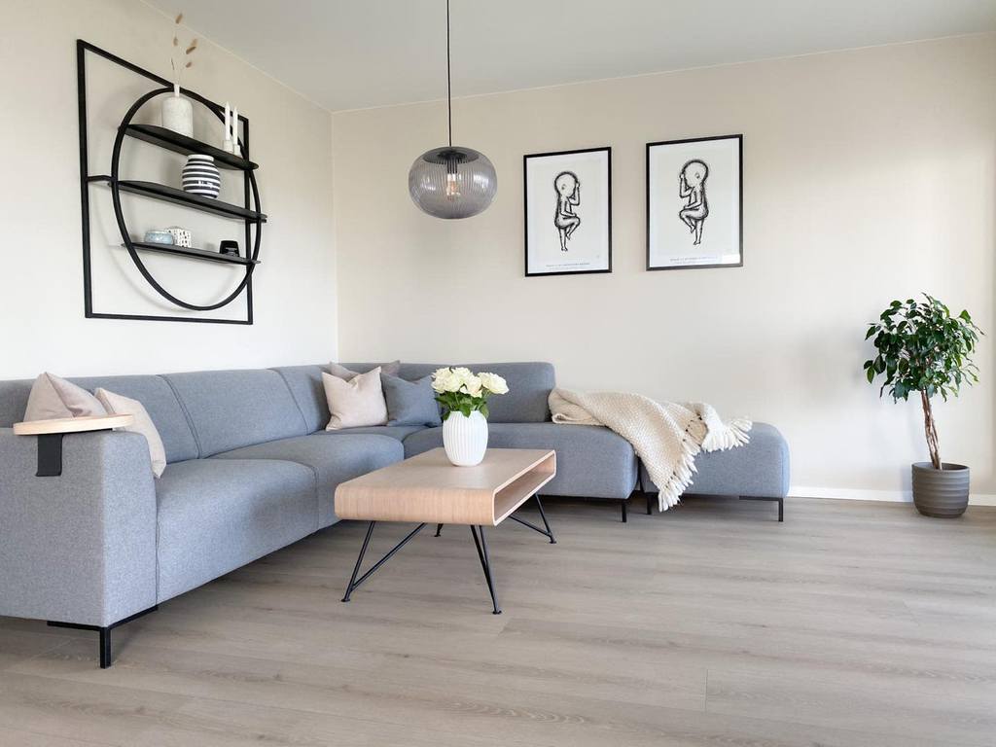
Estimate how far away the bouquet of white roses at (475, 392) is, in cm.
278.1
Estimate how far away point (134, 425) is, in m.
2.486
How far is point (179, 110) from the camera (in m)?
3.287
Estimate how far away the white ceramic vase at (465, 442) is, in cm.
277.7
